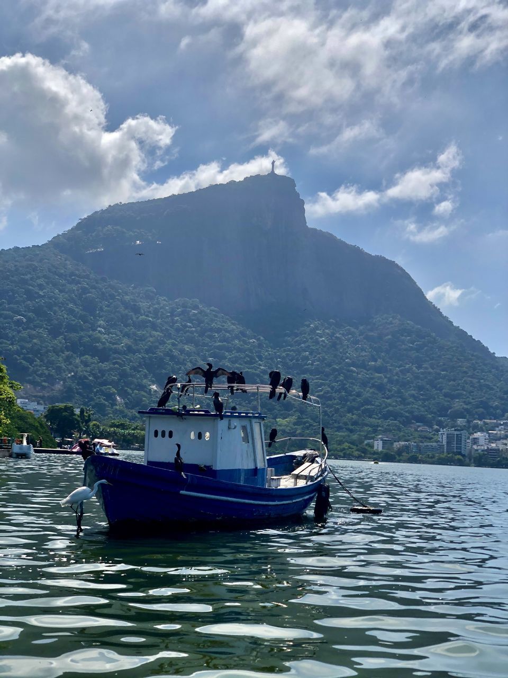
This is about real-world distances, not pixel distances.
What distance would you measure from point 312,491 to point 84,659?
770 inches

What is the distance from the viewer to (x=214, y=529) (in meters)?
20.1

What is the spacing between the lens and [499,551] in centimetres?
1875

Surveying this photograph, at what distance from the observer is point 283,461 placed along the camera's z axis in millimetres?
33906

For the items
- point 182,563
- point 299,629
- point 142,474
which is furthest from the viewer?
point 142,474

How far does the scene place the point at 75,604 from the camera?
10.3 metres

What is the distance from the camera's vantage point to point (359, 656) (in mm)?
8383

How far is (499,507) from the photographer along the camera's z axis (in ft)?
117

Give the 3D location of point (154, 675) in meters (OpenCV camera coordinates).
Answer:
(-1.11, 3.76, 7.38)

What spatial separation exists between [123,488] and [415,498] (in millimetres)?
26063

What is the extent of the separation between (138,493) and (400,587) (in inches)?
322

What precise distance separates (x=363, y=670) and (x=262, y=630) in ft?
6.28

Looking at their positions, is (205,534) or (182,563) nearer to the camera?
(182,563)

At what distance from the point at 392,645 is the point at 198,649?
2653 mm

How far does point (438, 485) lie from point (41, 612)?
180 ft

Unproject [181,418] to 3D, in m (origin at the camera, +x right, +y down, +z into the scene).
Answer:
(-2.40, 2.64, 21.91)

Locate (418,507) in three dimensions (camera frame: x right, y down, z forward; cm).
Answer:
(838, 855, 3356)

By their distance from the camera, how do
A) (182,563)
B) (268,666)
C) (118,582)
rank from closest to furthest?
(268,666)
(118,582)
(182,563)

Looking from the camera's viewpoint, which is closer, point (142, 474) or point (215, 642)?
point (215, 642)

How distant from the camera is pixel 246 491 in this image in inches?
822

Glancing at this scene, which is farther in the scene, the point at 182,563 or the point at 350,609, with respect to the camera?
the point at 182,563

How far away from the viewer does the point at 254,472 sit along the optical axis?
76.5ft

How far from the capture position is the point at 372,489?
1837 inches
